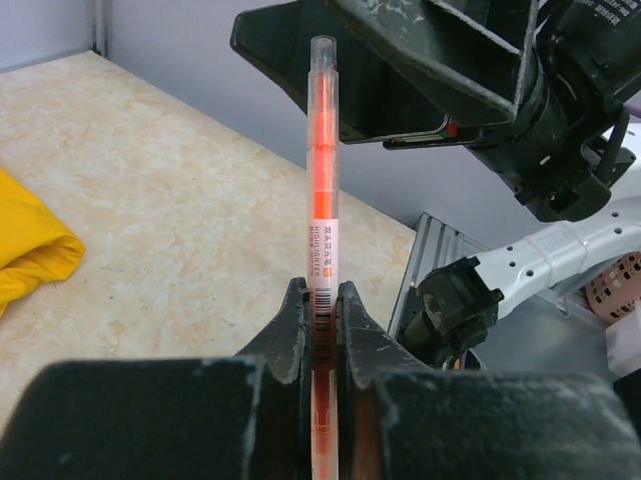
Input: Which is farther from the spot the photo was taken from, the spot at (72, 242) or the spot at (402, 272)? Reply in plain English.
Output: Between the spot at (72, 242) and the spot at (402, 272), the object deeper in the scene is the spot at (402, 272).
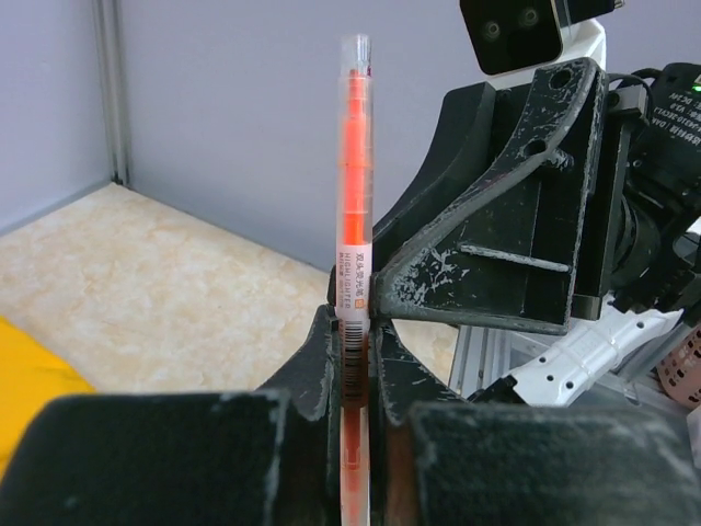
Input: Which is farther from the spot the photo was taken from, the spot at (668, 89) or the spot at (110, 65)? Reply in plain English.
Output: Between the spot at (668, 89) and the spot at (110, 65), the object deeper in the scene is the spot at (110, 65).
